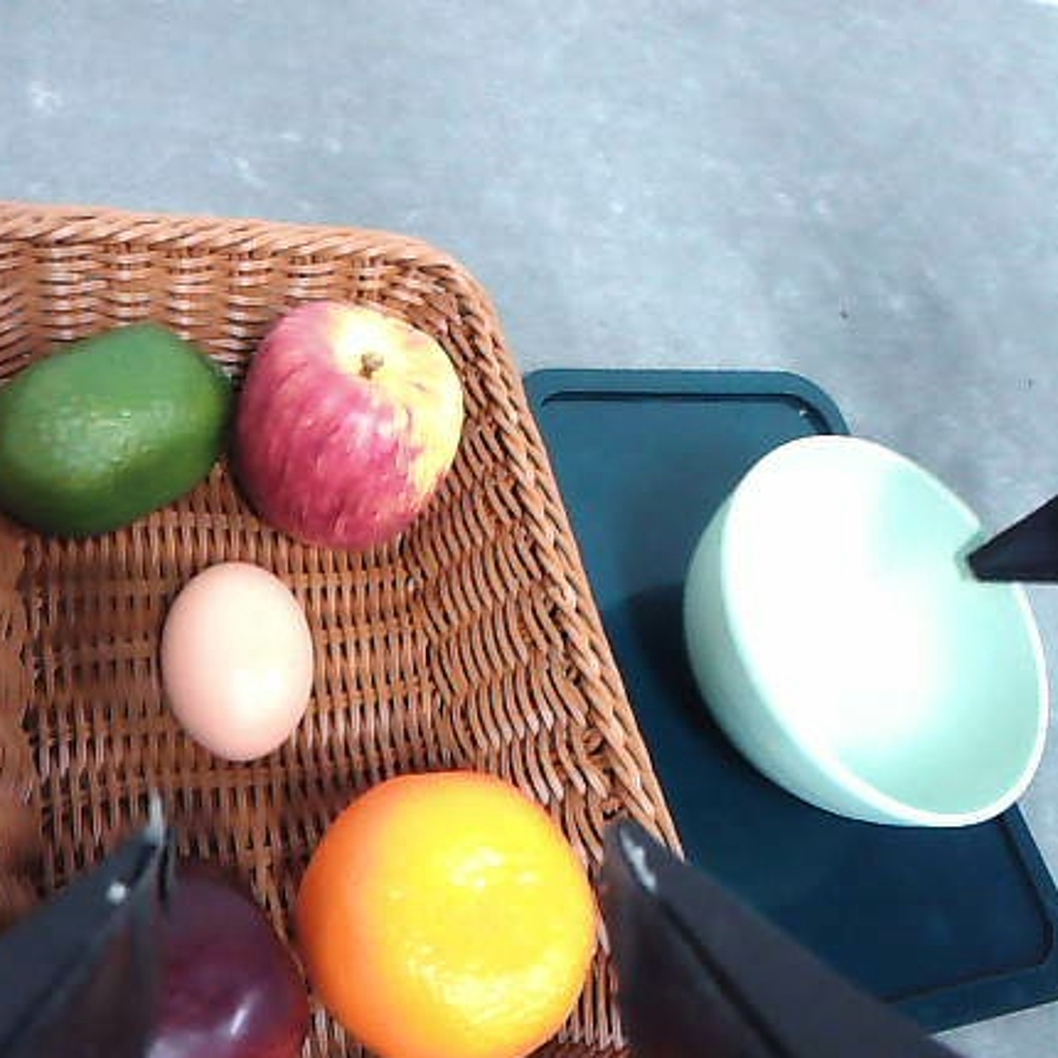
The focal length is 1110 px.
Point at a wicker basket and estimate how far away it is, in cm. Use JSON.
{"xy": [35, 739], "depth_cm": 32.5}
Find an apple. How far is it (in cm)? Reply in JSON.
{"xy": [353, 404], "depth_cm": 32.7}
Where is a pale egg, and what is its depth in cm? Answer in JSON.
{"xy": [237, 640], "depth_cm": 31.6}
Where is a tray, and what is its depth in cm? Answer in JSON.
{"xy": [943, 921], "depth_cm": 40.3}
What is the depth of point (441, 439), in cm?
34.4
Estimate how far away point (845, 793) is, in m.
0.344
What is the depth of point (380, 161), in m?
0.506
